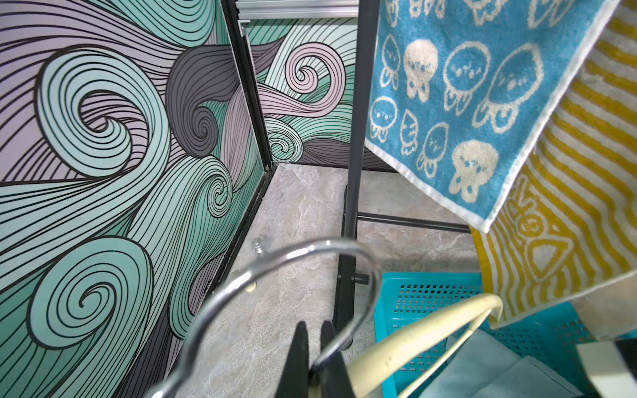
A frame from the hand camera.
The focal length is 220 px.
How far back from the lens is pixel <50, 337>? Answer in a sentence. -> The camera sees pixel <50, 337> at a depth of 0.237 m.
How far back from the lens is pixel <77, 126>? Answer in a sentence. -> The camera sees pixel <77, 126> at a depth of 0.243 m.
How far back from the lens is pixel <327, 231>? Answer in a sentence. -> The camera sees pixel <327, 231> at a depth of 0.559 m.
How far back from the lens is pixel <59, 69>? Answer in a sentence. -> The camera sees pixel <59, 69> at a depth of 0.224 m.
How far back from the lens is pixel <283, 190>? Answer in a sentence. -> The camera sees pixel <283, 190> at a depth of 0.661 m.
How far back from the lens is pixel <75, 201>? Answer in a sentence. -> The camera sees pixel <75, 201> at a depth of 0.246 m.
